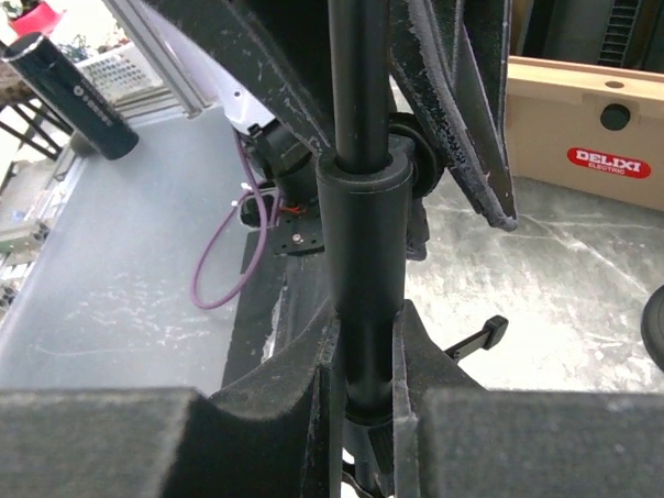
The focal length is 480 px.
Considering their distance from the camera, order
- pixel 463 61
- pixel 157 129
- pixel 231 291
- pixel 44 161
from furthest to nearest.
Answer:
1. pixel 44 161
2. pixel 157 129
3. pixel 231 291
4. pixel 463 61

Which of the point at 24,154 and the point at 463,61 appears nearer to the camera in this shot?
the point at 463,61

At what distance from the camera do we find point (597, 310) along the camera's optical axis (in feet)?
1.386

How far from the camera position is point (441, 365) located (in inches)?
3.50

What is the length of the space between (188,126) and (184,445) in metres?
0.890

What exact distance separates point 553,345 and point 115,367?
498mm

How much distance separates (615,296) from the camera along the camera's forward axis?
0.423 meters

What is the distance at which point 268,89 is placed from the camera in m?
0.119

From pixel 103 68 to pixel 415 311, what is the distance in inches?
40.33

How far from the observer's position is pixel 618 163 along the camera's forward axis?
1.390 ft

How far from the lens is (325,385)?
0.087 metres

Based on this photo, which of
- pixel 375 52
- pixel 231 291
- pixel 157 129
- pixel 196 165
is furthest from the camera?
pixel 157 129

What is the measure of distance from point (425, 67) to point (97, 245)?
2.483 feet

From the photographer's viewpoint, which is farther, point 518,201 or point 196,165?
point 196,165

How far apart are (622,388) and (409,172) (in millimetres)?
390

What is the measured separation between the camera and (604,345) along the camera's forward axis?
40.2cm

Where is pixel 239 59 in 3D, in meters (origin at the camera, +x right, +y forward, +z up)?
(-0.021, 0.116, 0.045)

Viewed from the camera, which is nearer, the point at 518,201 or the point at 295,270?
the point at 518,201

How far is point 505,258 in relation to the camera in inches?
19.31

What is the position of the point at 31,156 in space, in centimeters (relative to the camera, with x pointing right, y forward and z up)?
(-166.4, 287.4, 51.7)

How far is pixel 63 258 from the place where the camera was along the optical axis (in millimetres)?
772

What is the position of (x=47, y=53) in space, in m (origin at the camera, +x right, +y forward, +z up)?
(-0.416, 0.758, 0.290)

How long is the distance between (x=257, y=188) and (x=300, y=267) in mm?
123
